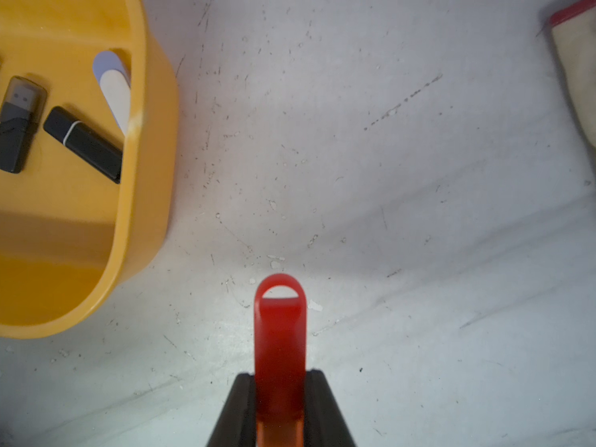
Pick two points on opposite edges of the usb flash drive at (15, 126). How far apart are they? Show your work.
True span: about 5.5 cm
Edge pixels: (1, 169), (31, 81)
Span in the image = sqrt((31 - 1)^2 + (169 - 81)^2) = 93 px
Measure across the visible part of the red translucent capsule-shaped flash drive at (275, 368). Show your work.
True span: about 1.5 cm
Edge pixels: (255, 368), (305, 369)
Span in the image = sqrt((305 - 255)^2 + (369 - 368)^2) = 50 px
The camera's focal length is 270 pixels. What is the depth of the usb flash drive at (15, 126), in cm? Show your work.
Depth = focal length * true span / span in the image = 270 * 5.5 / 93 = 16.0 cm
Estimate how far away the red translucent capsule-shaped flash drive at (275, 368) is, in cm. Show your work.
Depth = focal length * true span / span in the image = 270 * 1.5 / 50 = 8.1 cm
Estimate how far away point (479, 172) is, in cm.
16.6
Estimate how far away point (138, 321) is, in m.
0.183
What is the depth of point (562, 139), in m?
0.162
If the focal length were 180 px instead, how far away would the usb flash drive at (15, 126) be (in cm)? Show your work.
Depth = focal length * true span / span in the image = 180 * 5.5 / 93 = 10.6 cm
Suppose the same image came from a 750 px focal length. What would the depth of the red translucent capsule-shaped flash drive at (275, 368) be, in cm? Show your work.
Depth = focal length * true span / span in the image = 750 * 1.5 / 50 = 22.5 cm
